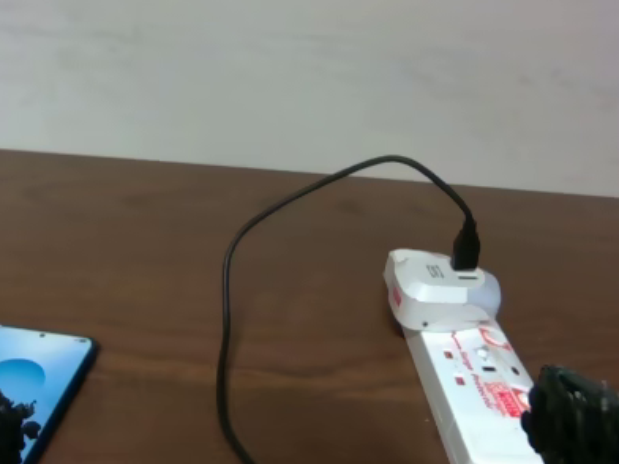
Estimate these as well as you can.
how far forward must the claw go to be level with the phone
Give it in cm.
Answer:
18.3
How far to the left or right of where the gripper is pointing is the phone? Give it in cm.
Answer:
left 14.4
